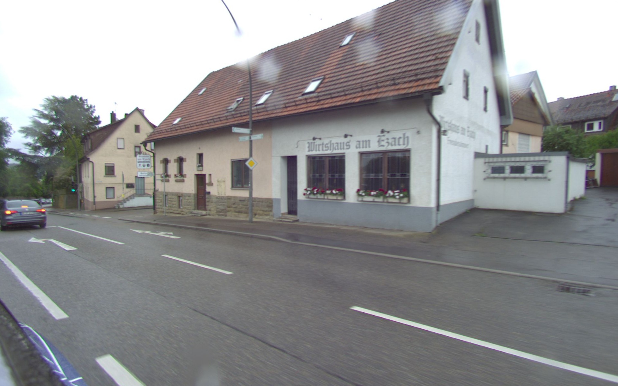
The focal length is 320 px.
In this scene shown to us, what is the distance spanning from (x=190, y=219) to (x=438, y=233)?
13698 millimetres

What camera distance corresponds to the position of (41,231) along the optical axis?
1491cm

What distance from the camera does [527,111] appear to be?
62.8 ft

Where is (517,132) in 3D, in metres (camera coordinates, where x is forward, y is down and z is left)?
(18.61, -3.34, -12.35)

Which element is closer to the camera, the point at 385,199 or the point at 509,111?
the point at 385,199

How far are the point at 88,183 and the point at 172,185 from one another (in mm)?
20883

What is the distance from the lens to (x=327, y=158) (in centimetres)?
1502

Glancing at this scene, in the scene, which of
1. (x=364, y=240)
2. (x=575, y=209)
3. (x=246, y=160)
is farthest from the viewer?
(x=246, y=160)

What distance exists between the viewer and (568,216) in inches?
440

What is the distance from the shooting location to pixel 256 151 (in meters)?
15.8

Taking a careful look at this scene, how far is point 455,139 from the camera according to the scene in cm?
1174

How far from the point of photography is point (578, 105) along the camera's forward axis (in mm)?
36250

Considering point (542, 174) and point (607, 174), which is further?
point (607, 174)

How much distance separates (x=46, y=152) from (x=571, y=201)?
65227mm

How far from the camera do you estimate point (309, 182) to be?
13.7 meters

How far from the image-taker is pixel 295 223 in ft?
45.6

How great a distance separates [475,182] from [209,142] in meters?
13.9

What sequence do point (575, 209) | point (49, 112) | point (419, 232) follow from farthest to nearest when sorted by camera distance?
point (49, 112)
point (575, 209)
point (419, 232)

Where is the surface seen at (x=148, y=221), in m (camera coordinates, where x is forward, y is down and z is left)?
(19.42, 1.72, 9.39)

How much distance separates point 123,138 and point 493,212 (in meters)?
36.1

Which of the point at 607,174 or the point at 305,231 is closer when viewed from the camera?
the point at 305,231

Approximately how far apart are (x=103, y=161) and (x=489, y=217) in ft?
118

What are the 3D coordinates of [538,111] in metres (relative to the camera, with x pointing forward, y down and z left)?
(19.92, -4.86, -14.52)
